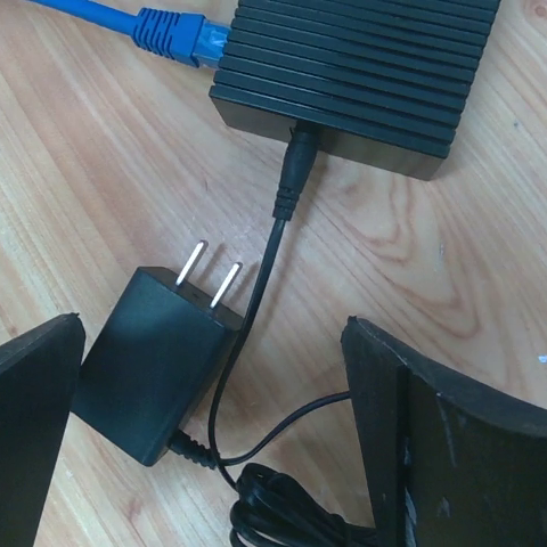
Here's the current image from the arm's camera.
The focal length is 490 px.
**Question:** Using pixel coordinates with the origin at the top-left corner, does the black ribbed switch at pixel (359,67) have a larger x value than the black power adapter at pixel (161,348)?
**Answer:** yes

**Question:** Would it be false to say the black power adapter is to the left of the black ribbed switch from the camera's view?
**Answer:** no

